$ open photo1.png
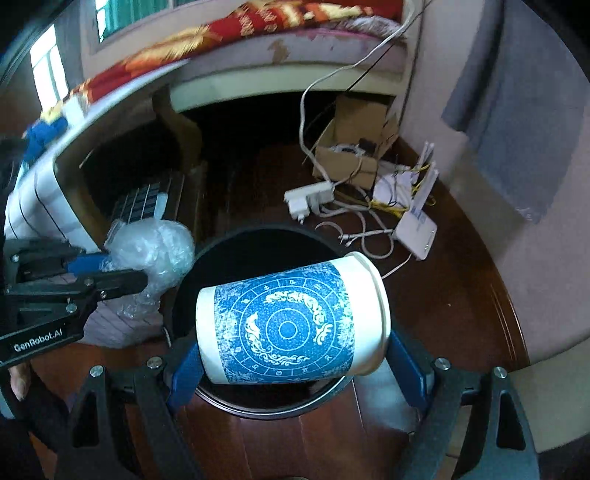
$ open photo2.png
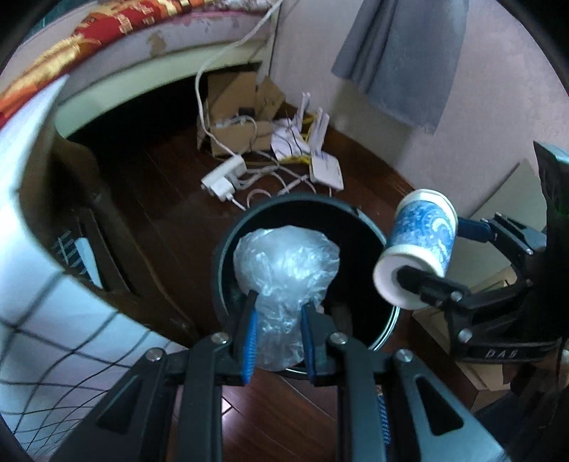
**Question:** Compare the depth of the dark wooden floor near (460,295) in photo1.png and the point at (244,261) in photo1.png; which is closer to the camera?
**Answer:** The point at (244,261) in photo1.png.

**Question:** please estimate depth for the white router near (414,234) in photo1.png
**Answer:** ~543 mm.

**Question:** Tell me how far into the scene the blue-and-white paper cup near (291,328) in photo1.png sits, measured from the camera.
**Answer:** ~88 mm.

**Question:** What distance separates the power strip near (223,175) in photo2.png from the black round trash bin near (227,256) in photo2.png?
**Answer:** ~372 mm.

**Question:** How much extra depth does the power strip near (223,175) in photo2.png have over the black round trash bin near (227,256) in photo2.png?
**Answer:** ~303 mm.

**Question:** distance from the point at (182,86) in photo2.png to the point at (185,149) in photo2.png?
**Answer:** ~361 mm.

